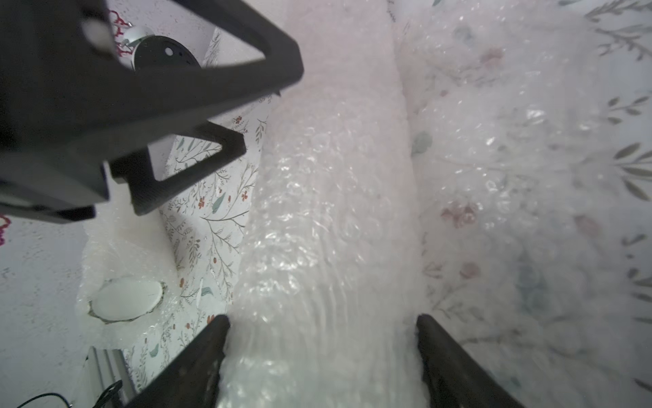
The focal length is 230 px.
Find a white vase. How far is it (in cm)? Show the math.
Location: (125, 301)
Edges: (82, 261), (176, 270)
Span in pixels = √((176 − 82)² + (270 − 261)²) = 94 px
True span ≈ 11.7 cm
Distance = focal length × true span / span in pixels = 230 × 11.7 / 94 = 28.6 cm
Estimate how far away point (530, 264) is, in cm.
10.6
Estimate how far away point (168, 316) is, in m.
0.297
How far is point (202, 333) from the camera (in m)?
0.081
